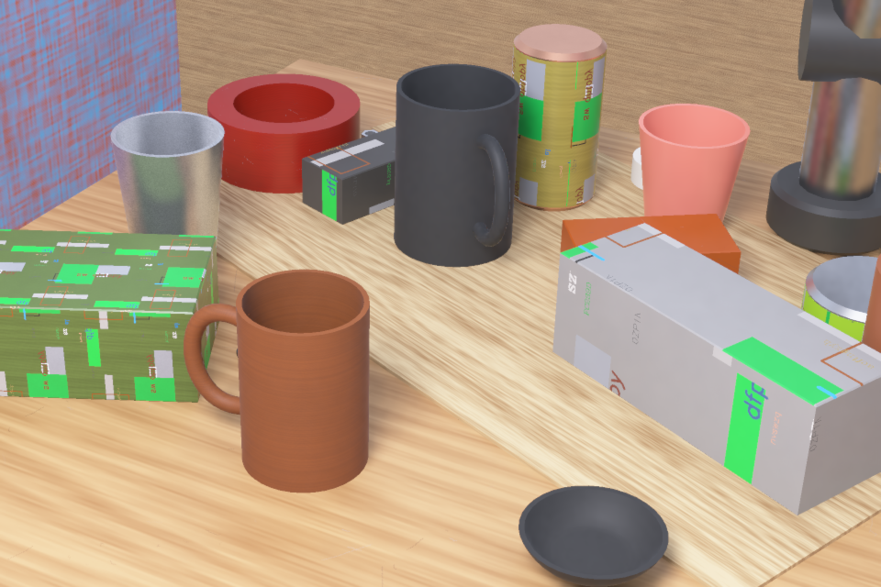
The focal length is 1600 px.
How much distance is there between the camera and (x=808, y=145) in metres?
1.119

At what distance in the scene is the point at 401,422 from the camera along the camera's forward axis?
93.2 centimetres

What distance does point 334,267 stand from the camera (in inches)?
42.71

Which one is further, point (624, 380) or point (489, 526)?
point (624, 380)

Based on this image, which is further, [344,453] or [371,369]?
[371,369]

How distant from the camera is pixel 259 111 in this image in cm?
124.2

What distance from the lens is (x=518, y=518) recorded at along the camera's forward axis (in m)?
0.856

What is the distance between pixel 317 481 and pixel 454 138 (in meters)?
0.278

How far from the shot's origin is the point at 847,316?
3.230 ft

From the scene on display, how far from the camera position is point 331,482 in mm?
872

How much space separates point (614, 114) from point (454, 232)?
235.4 cm

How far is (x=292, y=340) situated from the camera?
82.2 cm

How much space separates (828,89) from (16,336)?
557 mm

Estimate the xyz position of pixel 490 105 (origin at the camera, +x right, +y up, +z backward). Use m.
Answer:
(0.035, 0.130, -1.108)

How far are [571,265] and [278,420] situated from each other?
214 millimetres

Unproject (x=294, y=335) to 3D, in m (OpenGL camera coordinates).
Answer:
(-0.075, -0.021, -0.821)
